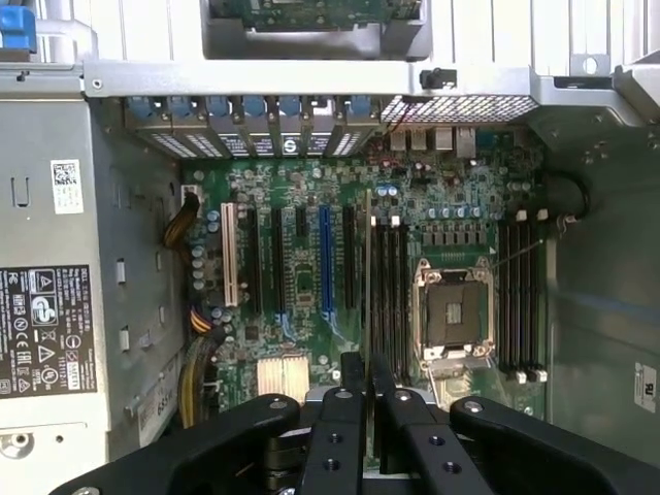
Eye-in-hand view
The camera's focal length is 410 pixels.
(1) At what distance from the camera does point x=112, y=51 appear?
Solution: 13.7 inches
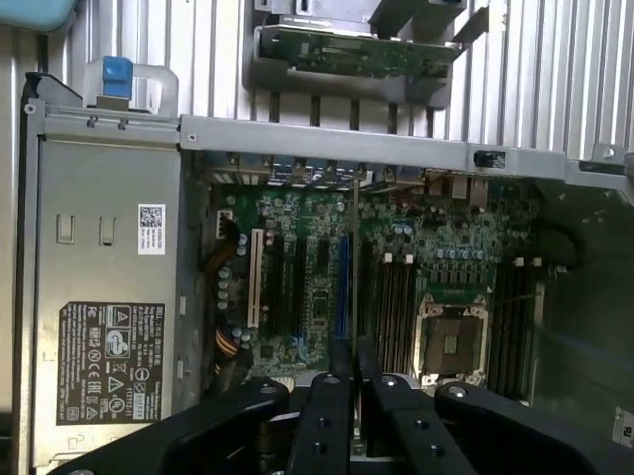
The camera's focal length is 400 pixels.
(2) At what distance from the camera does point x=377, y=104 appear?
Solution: 15.4 inches
